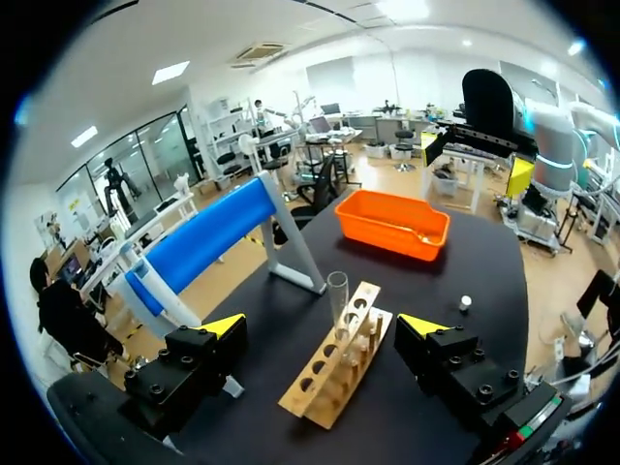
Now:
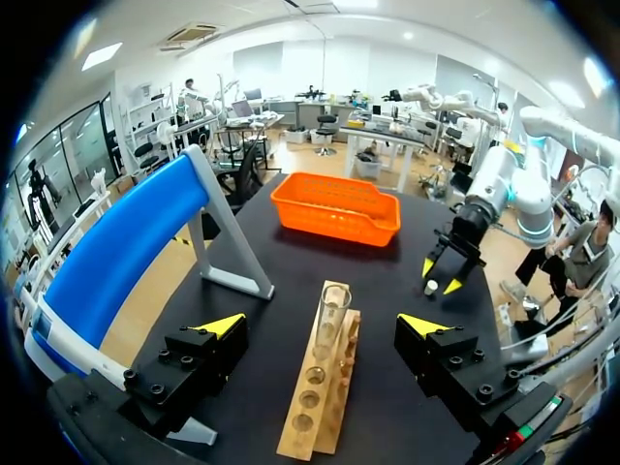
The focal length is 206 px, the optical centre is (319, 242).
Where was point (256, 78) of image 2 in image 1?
[332, 93]
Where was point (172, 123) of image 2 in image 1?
[254, 135]
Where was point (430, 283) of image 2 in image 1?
[464, 298]
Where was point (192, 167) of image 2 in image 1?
[262, 187]
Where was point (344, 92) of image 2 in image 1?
[419, 106]
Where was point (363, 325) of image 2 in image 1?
[393, 327]
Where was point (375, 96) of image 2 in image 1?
[448, 110]
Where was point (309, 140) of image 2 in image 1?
[389, 156]
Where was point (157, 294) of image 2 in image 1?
[230, 287]
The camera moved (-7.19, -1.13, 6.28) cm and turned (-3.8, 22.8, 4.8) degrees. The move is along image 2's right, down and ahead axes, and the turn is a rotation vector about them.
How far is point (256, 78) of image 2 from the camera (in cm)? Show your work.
In image 1: (332, 93)
Lens distortion: too large to triangulate
Estimated depth ~ 409.1 cm
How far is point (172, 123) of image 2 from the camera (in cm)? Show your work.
In image 1: (254, 135)
Lens distortion: too large to triangulate
Estimated depth ~ 314.8 cm
